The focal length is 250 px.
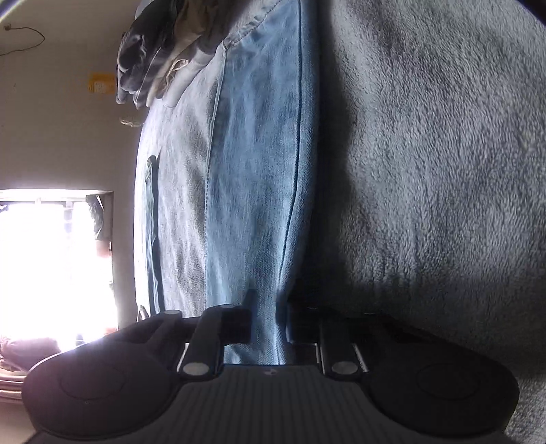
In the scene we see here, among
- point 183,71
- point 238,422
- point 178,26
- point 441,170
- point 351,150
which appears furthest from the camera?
point 183,71

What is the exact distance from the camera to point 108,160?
1.486 meters

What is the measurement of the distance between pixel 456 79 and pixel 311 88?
0.078 m

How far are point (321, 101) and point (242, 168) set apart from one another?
0.077 metres

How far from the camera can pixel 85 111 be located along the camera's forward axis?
51.35 inches

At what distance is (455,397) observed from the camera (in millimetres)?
38

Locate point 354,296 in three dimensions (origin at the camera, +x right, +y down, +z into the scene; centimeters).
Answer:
(3.8, 2.9, 11.1)

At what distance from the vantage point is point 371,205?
0.103 m

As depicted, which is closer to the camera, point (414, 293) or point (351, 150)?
point (414, 293)

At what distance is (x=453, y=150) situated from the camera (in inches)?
2.76

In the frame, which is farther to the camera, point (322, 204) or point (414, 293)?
point (322, 204)

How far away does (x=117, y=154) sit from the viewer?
151.6 cm

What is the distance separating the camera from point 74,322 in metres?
1.816

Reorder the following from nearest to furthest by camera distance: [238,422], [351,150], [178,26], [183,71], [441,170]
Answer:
[238,422] < [441,170] < [351,150] < [178,26] < [183,71]

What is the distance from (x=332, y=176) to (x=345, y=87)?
4.8 centimetres

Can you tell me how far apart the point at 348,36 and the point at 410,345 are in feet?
0.483

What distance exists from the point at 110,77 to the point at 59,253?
173.1cm

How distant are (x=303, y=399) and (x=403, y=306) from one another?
6.3 centimetres

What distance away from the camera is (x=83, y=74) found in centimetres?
121.6

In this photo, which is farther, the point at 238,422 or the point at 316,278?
the point at 316,278

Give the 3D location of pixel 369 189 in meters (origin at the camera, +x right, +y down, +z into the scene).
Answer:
(0.042, -0.020, 0.104)

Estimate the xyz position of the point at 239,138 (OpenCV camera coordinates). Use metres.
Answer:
(-0.026, -0.074, 0.186)

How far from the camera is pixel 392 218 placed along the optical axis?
95 mm
